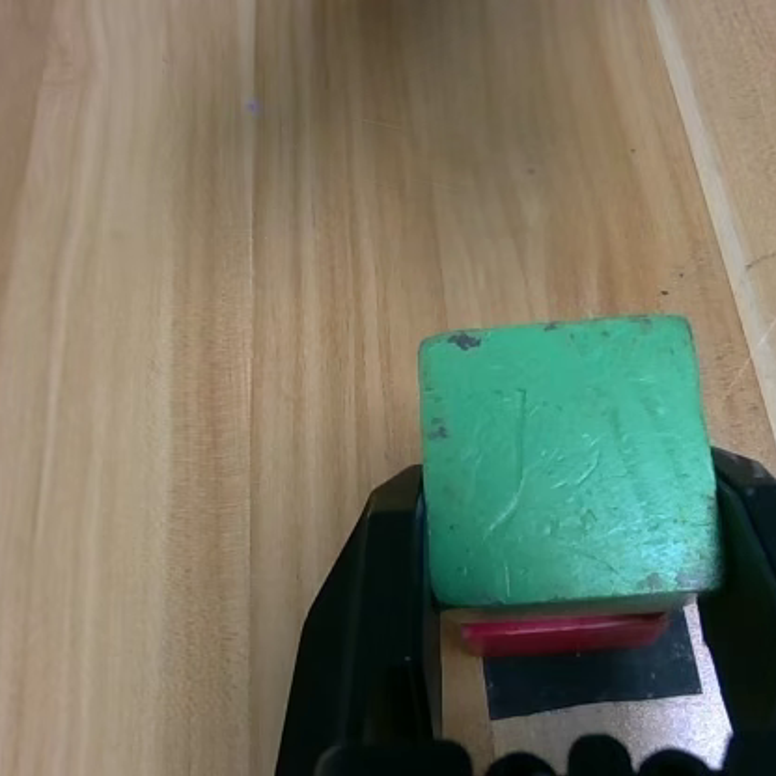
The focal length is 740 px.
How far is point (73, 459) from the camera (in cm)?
20.4
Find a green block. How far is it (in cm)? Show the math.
Position in the image: (569, 495)
Edges: (423, 478), (710, 457)
Apparent size = sqrt((710 - 423)^2 + (478 - 457)^2) = 288 px
Physical size: about 4.0 cm
Distance = focal length * physical size / apparent size = 740 * 4.0 / 288 = 10.3 cm
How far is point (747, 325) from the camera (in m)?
0.202
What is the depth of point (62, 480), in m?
0.202
